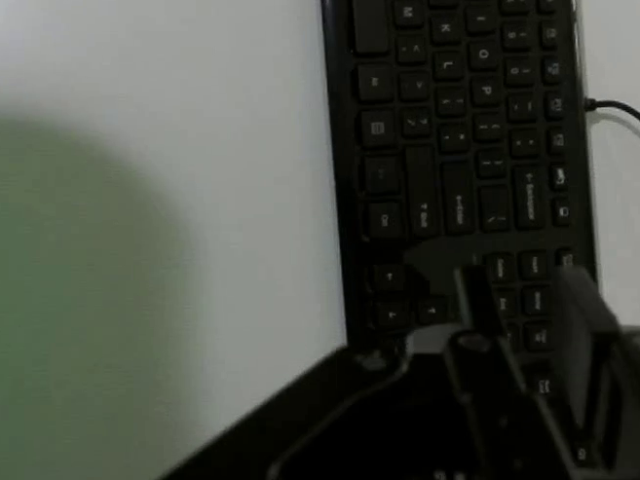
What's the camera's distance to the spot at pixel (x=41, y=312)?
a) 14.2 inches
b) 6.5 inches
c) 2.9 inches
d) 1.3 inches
a)
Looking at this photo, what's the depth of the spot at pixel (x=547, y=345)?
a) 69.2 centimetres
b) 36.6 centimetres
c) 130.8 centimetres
b)
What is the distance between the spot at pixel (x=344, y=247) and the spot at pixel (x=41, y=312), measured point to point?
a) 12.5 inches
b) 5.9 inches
b)
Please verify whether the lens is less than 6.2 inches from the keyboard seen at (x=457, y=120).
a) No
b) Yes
a)
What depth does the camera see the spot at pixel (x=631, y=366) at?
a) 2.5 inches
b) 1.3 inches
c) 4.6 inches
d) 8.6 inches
c)
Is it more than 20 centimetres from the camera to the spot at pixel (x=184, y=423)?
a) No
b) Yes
b)
